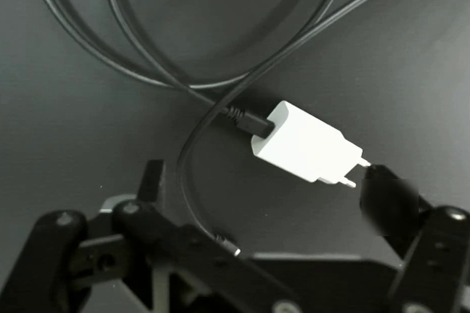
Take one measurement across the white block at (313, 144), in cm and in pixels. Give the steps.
Physical span ~ 4.1 cm
Endpoints: (296, 175), (326, 123)
Apparent span = sqrt((326 - 296)**2 + (175 - 123)**2) = 60 px
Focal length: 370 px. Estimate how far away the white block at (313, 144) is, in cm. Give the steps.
Depth = focal length * physical span / apparent span = 370 * 4.1 / 60 = 25.3 cm
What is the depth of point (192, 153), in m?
0.266
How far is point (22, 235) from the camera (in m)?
0.296
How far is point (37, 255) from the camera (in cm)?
9.2
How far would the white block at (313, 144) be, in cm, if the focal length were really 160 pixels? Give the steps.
Depth = focal length * physical span / apparent span = 160 * 4.1 / 60 = 10.9 cm
